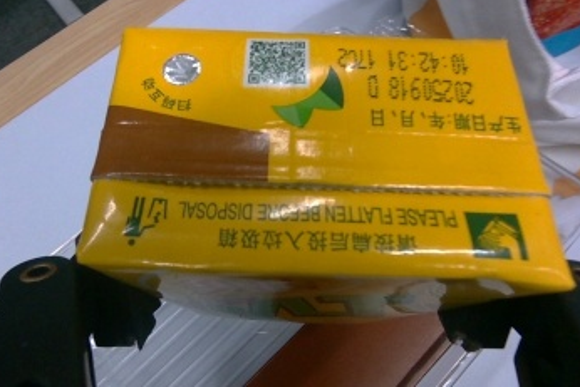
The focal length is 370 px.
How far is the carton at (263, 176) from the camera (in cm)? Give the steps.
True size: about 8.3 cm
Opposite edges: (92, 170), (546, 186)
Size in pixels = sqrt((546 - 92)^2 + (186 - 170)^2) = 454 px
Distance = focal length * true size / size in pixels = 370 * 8.3 / 454 = 6.8 cm
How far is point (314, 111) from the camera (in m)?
0.070
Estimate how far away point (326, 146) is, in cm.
6.8
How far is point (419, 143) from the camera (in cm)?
6.8
